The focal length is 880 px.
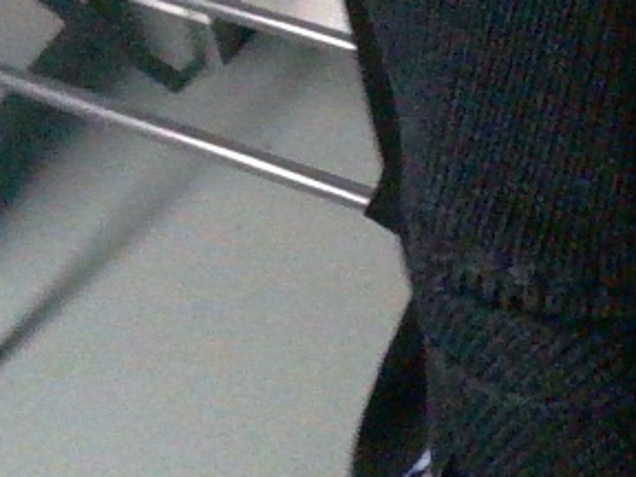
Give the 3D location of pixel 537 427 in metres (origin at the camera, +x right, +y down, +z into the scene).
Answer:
(0.017, 0.014, 0.066)

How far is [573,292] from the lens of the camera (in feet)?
0.214

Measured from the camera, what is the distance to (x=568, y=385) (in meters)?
0.065

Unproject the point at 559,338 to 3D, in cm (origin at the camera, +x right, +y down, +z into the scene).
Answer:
(1.8, 0.8, 6.5)

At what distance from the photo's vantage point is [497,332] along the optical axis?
0.219 feet

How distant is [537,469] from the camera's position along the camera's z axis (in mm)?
66

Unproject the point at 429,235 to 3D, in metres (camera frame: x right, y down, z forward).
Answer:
(0.009, 0.000, 0.071)

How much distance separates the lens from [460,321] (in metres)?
0.068

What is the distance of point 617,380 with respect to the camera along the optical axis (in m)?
0.065

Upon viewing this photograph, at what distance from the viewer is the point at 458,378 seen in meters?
0.069

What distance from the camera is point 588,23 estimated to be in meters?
0.067

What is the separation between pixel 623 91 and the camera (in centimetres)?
6.7
